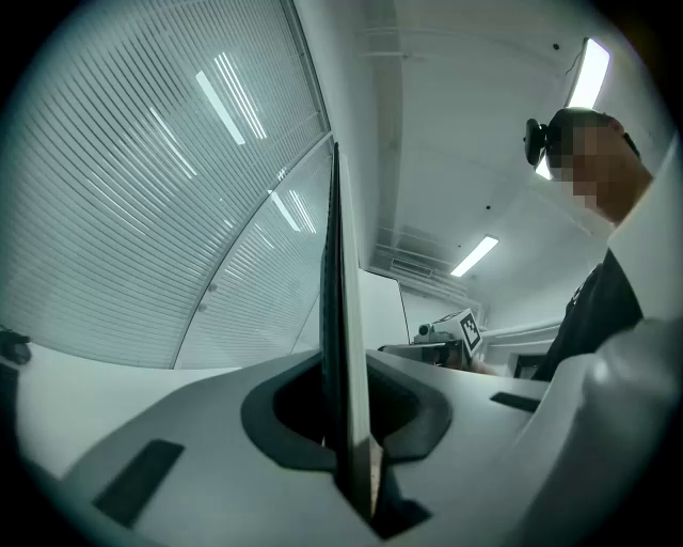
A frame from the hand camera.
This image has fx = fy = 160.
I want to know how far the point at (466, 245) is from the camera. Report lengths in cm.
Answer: Approx. 304.6 centimeters.
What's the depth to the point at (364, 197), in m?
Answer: Approx. 2.272 meters.
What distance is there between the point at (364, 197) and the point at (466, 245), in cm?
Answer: Approx. 260.8 centimeters.
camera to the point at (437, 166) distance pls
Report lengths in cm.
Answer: Approx. 196.3 centimeters.
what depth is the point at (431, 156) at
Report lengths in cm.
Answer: Approx. 187.4 centimeters.
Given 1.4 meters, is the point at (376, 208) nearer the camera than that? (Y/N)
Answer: N.
